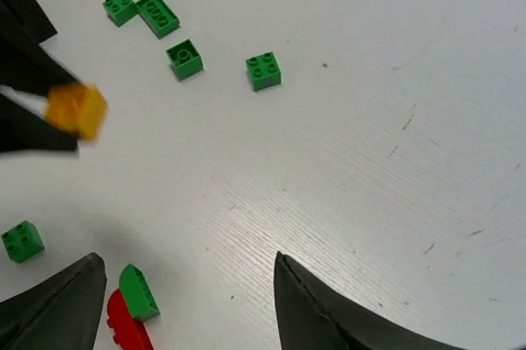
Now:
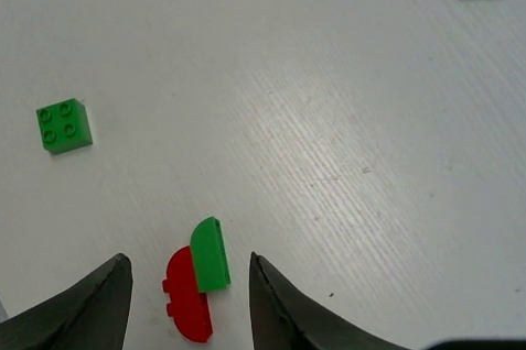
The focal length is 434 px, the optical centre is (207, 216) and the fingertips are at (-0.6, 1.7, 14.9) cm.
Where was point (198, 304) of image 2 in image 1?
[137, 329]
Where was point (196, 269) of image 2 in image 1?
[127, 301]
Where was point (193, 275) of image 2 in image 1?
[126, 307]
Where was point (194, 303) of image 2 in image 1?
[130, 326]
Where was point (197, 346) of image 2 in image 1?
out of view
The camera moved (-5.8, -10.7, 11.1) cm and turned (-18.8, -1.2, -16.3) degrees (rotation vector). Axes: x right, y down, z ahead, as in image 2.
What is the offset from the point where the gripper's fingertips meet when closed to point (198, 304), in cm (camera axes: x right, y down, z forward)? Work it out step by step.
Same point in image 1: (137, 329)
Lens distortion: small
Without the rotation = (137, 329) rotated by (18.8, 1.2, 16.3) degrees = (140, 164)
Shift in y = 164 - 304 = -140 px
Pixels from centre = 164 - 216 = -52 px
Depth = (focal length · move down - pixels from centre · move ahead) / shift = (434 · (-10.7) - (-52) · 11.1) / (-140) = (-4643.8 - (-577.2)) / (-140) = -4066.6 / (-140) = 29.0 cm
Right of the camera = (x - centre x) · depth / focal length = (198 - 207) · 29.0 / 434 = -0.6 cm
Down from the camera = (y - centre y) · depth / focal length = (304 - 216) · 29.0 / 434 = 5.9 cm
Offset = (right, down, depth) - fingertips = (-0.6, 5.9, 29.0) - (-0.6, 1.7, 14.9) = (0.0, 4.2, 14.1) cm
Between the fingers? no
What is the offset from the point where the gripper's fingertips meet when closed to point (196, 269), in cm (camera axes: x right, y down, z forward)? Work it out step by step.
Same point in image 1: (127, 301)
Lens distortion: small
Without the rotation = (127, 301) rotated by (18.8, 1.2, 16.3) degrees = (136, 135)
Shift in y = 135 - 269 = -134 px
Pixels from centre = 135 - 216 = -81 px
Depth = (focal length · move down - pixels from centre · move ahead) / shift = (434 · (-10.7) - (-81) · 11.1) / (-134) = (-4643.8 - (-899.1)) / (-134) = -3744.7 / (-134) = 27.9 cm
Right of the camera = (x - centre x) · depth / focal length = (196 - 207) · 27.9 / 434 = -0.7 cm
Down from the camera = (y - centre y) · depth / focal length = (269 - 216) · 27.9 / 434 = 3.4 cm
Offset = (right, down, depth) - fingertips = (-0.7, 3.4, 27.9) - (-0.6, 1.7, 14.9) = (-0.1, 1.7, 13.0) cm
Between the fingers? no
